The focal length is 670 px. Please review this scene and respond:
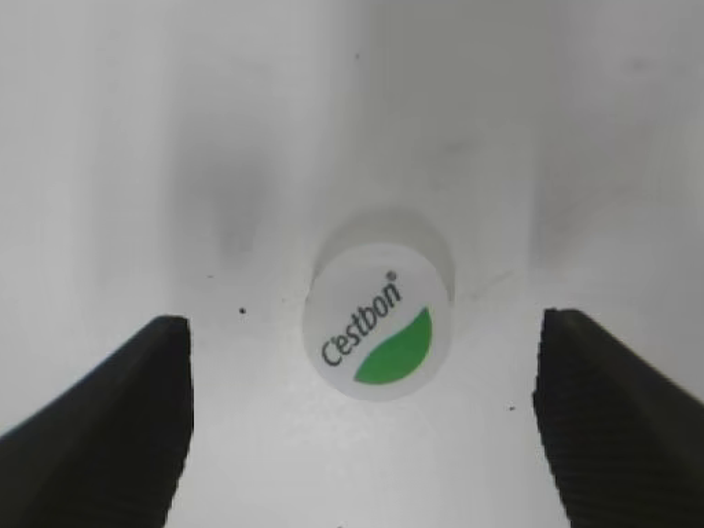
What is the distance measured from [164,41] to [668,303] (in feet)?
0.378

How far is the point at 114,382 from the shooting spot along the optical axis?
9.5 cm

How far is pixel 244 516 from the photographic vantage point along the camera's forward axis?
0.527ft

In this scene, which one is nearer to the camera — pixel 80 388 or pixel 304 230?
pixel 80 388

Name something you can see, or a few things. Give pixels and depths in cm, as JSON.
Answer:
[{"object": "cap", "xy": [378, 321], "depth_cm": 13.5}]

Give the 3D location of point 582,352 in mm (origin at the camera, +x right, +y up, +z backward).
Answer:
(34, -13, -100)

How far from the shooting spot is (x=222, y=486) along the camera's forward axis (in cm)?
15.9

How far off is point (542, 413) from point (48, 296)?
104 millimetres

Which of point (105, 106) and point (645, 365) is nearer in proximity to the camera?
point (645, 365)

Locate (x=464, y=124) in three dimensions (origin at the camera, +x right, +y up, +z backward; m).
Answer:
(0.022, 0.028, -0.132)

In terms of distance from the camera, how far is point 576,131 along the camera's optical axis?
5.16 inches

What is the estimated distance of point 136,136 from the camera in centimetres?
13.7

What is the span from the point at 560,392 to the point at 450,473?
5.4cm

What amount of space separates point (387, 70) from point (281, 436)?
0.273 feet

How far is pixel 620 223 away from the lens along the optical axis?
0.446 ft

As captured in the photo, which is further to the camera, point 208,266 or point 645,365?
point 208,266

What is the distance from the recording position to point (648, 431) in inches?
3.18

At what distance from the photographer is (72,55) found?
133 millimetres
